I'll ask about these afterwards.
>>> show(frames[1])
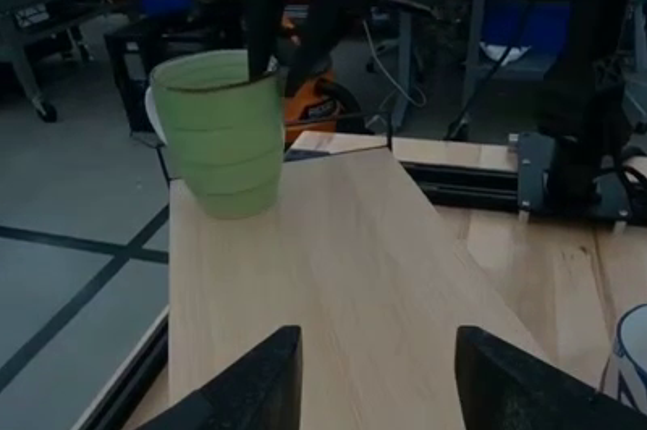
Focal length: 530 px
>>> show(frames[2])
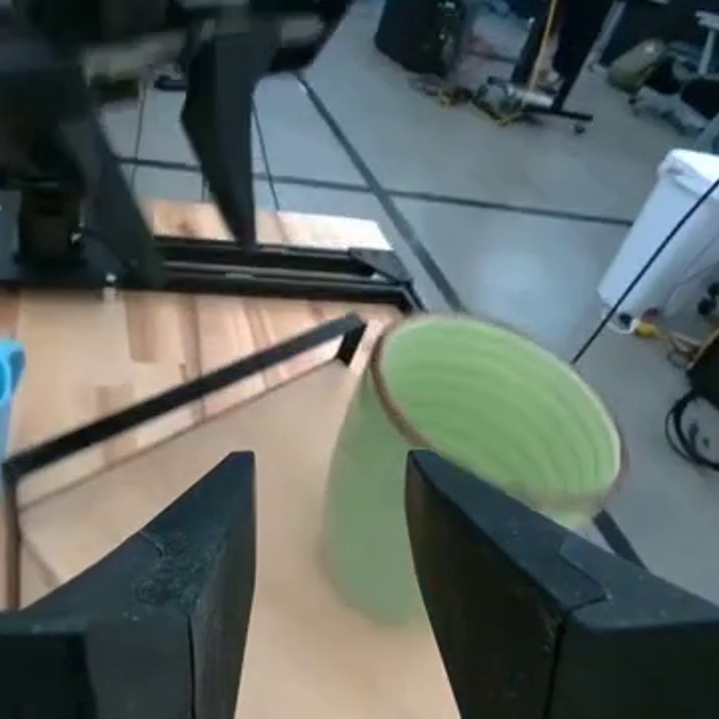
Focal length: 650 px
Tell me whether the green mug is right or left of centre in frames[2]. Right.
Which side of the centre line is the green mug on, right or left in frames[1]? Left.
